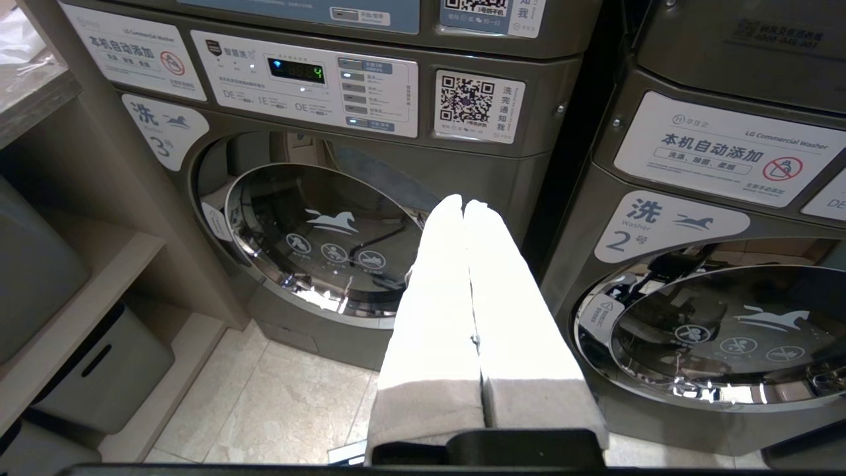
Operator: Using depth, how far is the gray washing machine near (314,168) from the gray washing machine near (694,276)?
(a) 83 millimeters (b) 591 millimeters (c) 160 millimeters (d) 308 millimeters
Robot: b
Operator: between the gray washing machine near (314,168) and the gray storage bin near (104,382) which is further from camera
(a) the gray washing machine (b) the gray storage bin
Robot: b
